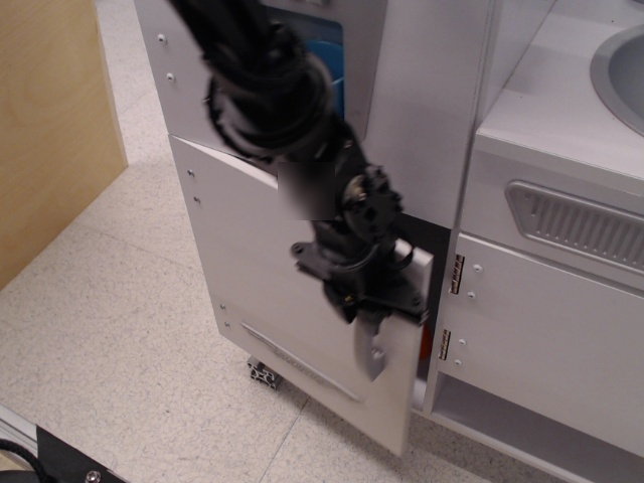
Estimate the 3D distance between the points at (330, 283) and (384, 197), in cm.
10.5
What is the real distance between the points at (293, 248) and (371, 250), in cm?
8.2
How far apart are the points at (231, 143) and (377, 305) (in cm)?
17.3
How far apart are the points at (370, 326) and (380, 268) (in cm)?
5.4
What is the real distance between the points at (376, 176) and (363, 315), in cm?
11.6
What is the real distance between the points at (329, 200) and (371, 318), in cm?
15.2
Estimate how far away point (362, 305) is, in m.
0.420
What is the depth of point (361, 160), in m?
0.302
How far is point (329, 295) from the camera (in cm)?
43.1
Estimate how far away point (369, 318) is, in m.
0.426
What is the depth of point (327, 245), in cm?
36.7
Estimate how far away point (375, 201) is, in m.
0.331
